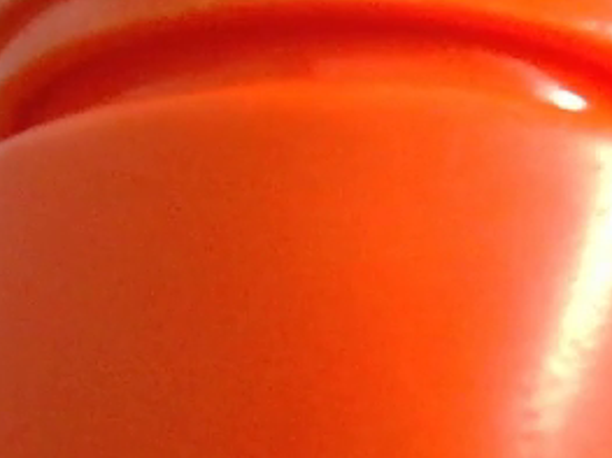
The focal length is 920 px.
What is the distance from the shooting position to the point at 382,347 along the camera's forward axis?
0.151 ft

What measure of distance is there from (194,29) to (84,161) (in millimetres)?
10

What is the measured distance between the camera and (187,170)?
0.160 ft

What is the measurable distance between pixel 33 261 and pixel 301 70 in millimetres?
19

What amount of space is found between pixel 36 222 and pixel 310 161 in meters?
0.016

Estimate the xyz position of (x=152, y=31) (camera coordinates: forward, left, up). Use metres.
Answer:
(0.055, 0.009, 0.011)

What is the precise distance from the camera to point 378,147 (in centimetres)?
4.8

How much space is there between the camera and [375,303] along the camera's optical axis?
46 mm

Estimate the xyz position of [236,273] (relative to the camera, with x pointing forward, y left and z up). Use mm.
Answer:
(47, 4, -2)

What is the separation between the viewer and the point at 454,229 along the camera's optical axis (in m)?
0.048

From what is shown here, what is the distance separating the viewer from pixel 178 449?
0.151ft

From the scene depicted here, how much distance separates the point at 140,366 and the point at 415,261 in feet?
0.050

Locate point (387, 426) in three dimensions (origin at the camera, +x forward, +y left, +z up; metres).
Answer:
(0.045, -0.004, -0.010)

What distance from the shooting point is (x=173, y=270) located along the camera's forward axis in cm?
4.8

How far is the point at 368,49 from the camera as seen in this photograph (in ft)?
0.176

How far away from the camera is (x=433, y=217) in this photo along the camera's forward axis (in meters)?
0.048
